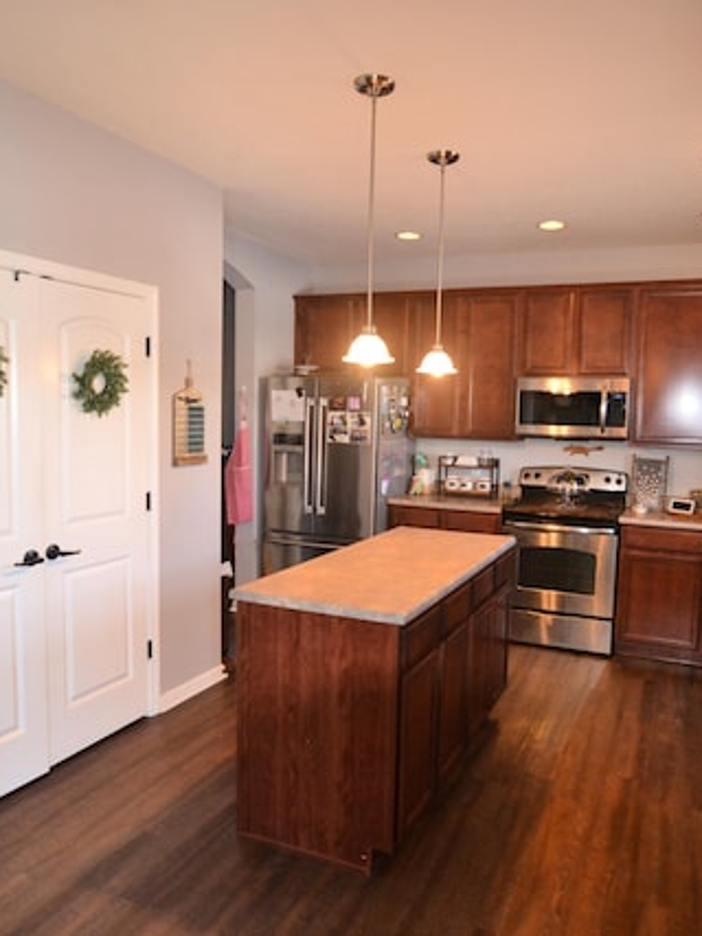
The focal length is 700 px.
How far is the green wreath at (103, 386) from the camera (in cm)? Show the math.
Endpoints: (100, 349), (100, 416)
Physical size: about 29.3 cm
Apparent size = 416 - 349 = 67 px
Depth = focal length * physical size / apparent size = 700 * 29.3 / 67 = 306.1 cm
